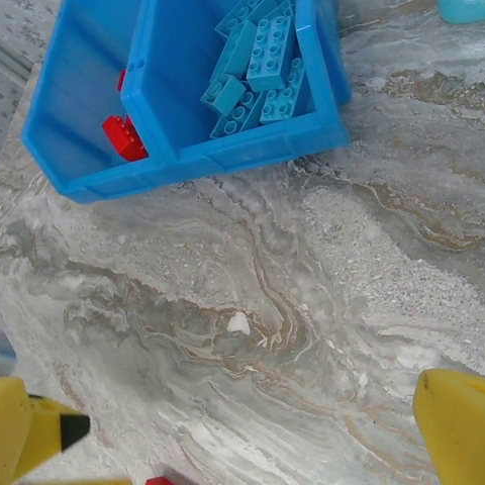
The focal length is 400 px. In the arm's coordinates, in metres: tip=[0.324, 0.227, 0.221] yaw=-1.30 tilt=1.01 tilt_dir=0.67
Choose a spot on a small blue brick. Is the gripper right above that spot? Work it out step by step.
Small blue brick: pixel (273, 47)
Going straight down, the gripper lands at: (391, 415)
Error right in the image ≈ -0.027 m
Error up in the image ≈ 0.296 m
Image right, in the arm's axes = (cos(yaw), sin(yaw)) = (cos(-1.30), sin(-1.30)) = (0.267, -0.964)
Image up, in the arm's axes = (-sin(yaw), cos(yaw)) = (0.964, 0.267)
Move = error right * image right + error up * image up = -0.027 * (0.267, -0.964) + 0.296 * (0.964, 0.267) = (0.278, 0.105) m
Target = tip + move = (0.324, 0.227) + (0.278, 0.105) = (0.602, 0.332) m
Distance to move = sqrt(0.278^2 + 0.105^2) = 0.297 m
Lined up (within 0.02 m)? 0.297 >= 0.02, so no
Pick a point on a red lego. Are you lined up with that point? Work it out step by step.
Red lego: pixel (122, 135)
Going straight down, the gripper lands at: (391, 415)
Error right in the image ≈ -0.216 m
Error up in the image ≈ 0.295 m
Image right, in the arm's axes = (cos(yaw), sin(yaw)) = (cos(-1.30), sin(-1.30)) = (0.267, -0.964)
Image up, in the arm's axes = (-sin(yaw), cos(yaw)) = (0.964, 0.267)
Move = error right * image right + error up * image up = -0.216 * (0.267, -0.964) + 0.295 * (0.964, 0.267) = (0.227, 0.287) m
Target = tip + move = (0.324, 0.227) + (0.227, 0.287) = (0.551, 0.514) m
Distance to move = sqrt(0.227^2 + 0.287^2) = 0.366 m
Lined up (within 0.02 m)? 0.366 >= 0.02, so no
